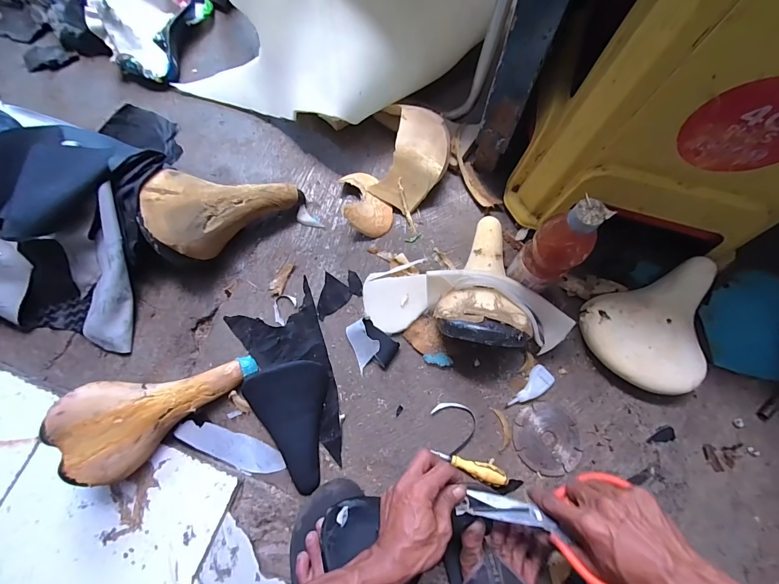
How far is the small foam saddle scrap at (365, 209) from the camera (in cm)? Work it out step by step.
Edges: (366, 173), (366, 236)
Actual size ≈ 10.8 cm
Size in pixels = 236 − 173 = 63 px
Focal length ≈ 370 px
Distance = focal length × actual size / size in pixels = 370 × 10.8 / 63 = 63.4 cm
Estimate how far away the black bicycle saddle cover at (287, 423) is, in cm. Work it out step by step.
Edges: (249, 375), (315, 490)
Actual size ≈ 19.2 cm
Size in pixels = √((315 − 249)² + (490 − 375)²) = 133 px
Distance = focal length × actual size / size in pixels = 370 × 19.2 / 133 = 53.4 cm
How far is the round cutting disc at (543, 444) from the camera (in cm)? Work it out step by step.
Edges: (547, 402), (547, 477)
Actual size ≈ 11.1 cm
Size in pixels = 477 − 402 = 75 px
Distance = focal length × actual size / size in pixels = 370 × 11.1 / 75 = 54.8 cm
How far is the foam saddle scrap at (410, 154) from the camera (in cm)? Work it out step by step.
Edges: (410, 105), (411, 212)
Actual size ≈ 18.3 cm
Size in pixels = √((411 − 410)² + (212 − 105)²) = 107 px
Distance = focal length × actual size / size in pixels = 370 × 18.3 / 107 = 63.3 cm
